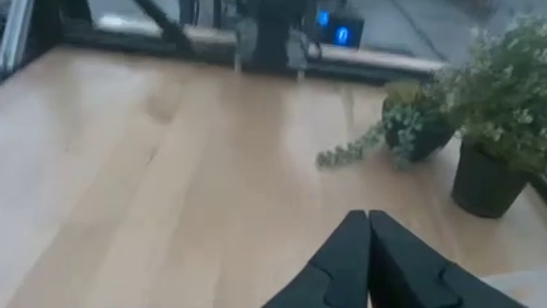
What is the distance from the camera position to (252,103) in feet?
2.043

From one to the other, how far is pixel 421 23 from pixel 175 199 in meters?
4.283

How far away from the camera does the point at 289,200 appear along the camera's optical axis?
436mm

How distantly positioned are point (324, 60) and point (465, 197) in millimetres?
404

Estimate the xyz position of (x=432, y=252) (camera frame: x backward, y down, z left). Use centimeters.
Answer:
(-7.7, 1.9, -3.1)

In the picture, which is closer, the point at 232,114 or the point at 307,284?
the point at 307,284

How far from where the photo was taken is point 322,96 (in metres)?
0.667

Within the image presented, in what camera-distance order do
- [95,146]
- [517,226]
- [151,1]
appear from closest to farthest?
[517,226] < [95,146] < [151,1]

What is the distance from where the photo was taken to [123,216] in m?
0.399

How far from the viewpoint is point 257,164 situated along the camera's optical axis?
489 millimetres

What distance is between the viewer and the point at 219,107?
0.600 meters

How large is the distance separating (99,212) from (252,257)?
5.90 inches

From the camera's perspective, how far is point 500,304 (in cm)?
5.6

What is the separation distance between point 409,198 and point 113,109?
392mm

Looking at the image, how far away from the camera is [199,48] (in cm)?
72.4

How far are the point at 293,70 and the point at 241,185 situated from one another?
0.332 meters

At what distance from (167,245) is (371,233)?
12.20 inches

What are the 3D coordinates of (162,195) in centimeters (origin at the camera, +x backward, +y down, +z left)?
(-42.8, 4.2, 10.9)

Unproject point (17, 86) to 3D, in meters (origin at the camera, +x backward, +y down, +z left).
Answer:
(-0.592, -0.088, 0.335)

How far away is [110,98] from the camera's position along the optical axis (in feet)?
1.941

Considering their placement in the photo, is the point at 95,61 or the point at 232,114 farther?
the point at 95,61

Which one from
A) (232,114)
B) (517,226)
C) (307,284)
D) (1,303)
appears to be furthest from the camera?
(232,114)

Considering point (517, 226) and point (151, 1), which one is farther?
point (151, 1)
